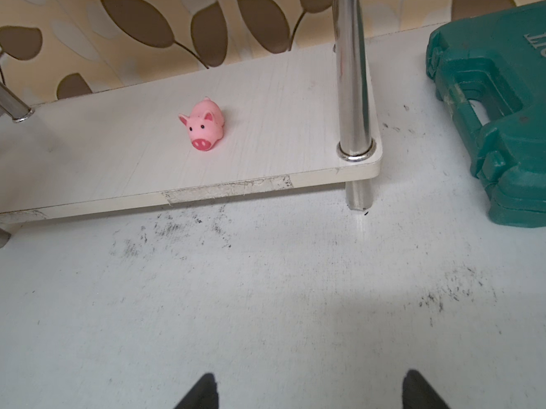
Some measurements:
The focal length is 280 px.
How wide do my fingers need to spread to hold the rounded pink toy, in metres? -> about 0.036 m
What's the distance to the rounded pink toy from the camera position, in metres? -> about 0.265 m
